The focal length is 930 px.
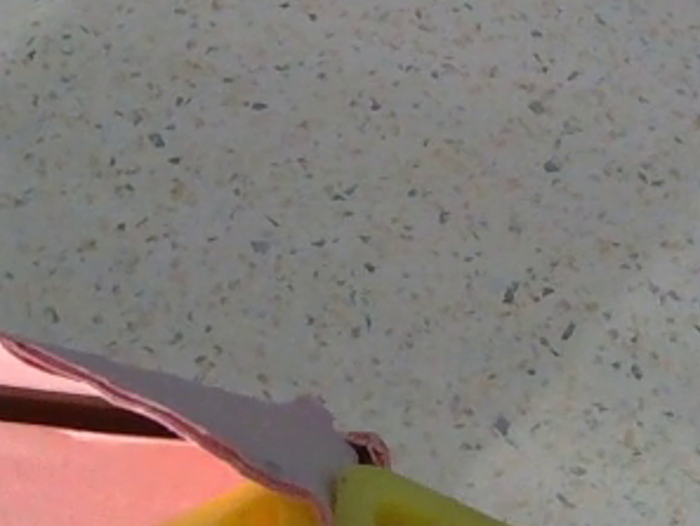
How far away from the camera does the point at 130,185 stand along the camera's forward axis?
0.23 m

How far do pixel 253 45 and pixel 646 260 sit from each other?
117 millimetres

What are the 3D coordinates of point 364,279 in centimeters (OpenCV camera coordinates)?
(0.3, 0.4, 23.0)

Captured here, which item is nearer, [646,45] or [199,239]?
[199,239]

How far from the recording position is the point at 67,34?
24.9 cm

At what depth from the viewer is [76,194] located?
0.23 m

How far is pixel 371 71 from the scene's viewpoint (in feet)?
0.81

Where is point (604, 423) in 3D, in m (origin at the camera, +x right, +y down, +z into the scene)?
(0.059, 0.037, 0.221)

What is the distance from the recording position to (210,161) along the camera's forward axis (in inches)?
9.37

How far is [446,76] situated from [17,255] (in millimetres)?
121

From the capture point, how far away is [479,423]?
0.22 m

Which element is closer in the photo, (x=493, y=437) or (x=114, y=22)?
(x=493, y=437)

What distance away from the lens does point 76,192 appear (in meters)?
0.23

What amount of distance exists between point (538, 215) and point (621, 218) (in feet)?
0.07

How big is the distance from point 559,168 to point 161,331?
10.9 cm

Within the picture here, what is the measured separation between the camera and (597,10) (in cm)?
25.6

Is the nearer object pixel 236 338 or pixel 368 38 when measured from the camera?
pixel 236 338

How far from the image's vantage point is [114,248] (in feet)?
0.75

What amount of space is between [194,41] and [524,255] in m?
0.11

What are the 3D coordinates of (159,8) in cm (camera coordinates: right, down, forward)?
(-5.4, -7.1, 25.2)

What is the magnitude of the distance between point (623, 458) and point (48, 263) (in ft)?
0.48
